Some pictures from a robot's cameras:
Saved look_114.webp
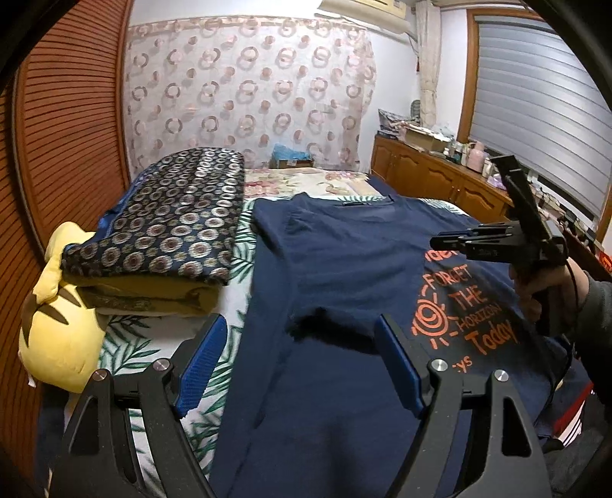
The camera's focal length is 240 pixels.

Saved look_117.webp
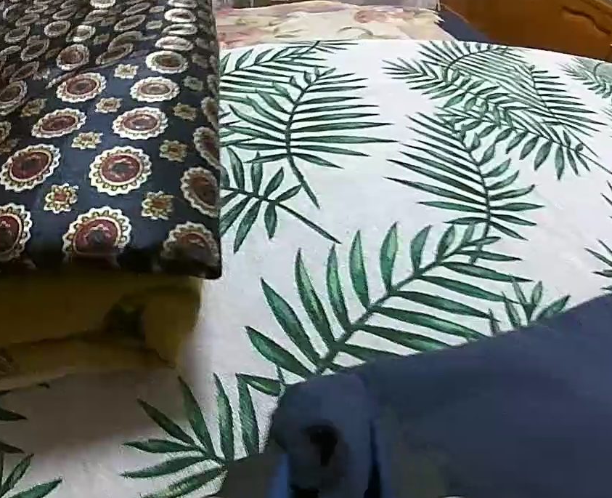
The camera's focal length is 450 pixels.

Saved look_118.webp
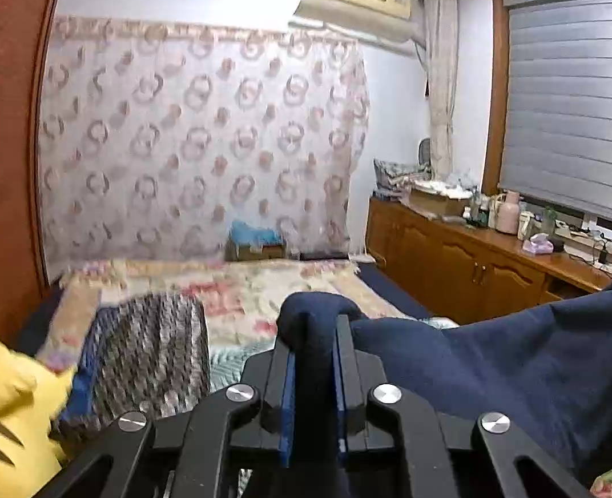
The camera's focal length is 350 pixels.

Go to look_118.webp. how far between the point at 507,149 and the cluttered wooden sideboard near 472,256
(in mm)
approximately 821 mm
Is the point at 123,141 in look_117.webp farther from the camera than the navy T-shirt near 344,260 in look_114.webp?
no
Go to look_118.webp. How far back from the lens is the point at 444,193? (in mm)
approximately 1930 mm
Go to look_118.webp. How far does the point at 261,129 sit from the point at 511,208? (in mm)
approximately 1568 mm
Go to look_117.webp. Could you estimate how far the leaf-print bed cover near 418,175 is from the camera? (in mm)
approximately 207 mm
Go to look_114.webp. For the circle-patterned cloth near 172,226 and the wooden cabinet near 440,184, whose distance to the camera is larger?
the wooden cabinet
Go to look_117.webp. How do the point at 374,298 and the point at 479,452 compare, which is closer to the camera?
the point at 479,452
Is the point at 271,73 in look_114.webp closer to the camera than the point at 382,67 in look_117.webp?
no
